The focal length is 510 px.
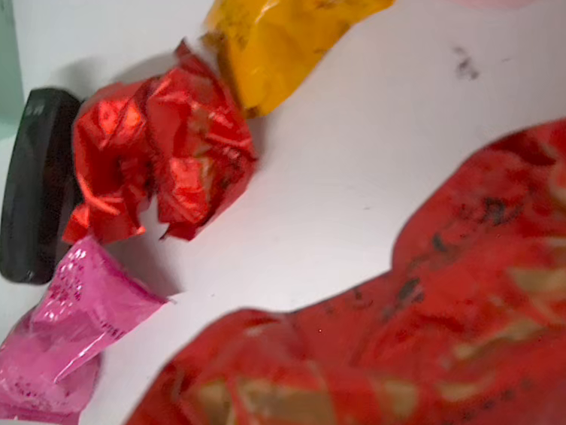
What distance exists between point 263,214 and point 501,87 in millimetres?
120

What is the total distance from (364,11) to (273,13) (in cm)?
3.9

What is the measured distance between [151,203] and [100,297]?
0.179 feet

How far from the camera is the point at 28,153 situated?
0.270 meters

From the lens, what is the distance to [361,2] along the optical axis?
220 mm

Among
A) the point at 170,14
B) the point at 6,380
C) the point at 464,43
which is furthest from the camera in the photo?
the point at 170,14

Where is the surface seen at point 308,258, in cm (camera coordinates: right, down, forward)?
(1.3, 2.2, 24.8)

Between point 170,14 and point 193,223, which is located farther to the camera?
point 170,14

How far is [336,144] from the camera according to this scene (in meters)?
0.248

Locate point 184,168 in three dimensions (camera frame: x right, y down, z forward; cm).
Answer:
(-4.5, -1.8, 23.9)

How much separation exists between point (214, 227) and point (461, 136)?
0.128m

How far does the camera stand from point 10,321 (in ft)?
1.050

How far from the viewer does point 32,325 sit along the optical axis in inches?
10.27

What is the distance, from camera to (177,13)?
0.288 m

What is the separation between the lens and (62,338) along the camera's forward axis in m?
0.252

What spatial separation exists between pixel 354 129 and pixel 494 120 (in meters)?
0.061

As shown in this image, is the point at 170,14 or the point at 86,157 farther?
the point at 170,14

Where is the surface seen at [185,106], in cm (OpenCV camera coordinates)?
(-4.4, -4.3, 23.9)

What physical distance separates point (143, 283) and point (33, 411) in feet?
0.283

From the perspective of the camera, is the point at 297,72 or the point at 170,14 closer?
the point at 297,72

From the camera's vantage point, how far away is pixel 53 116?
27.8 cm

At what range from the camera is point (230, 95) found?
9.49 inches

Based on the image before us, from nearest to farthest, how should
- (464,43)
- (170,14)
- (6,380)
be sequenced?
(464,43) < (6,380) < (170,14)
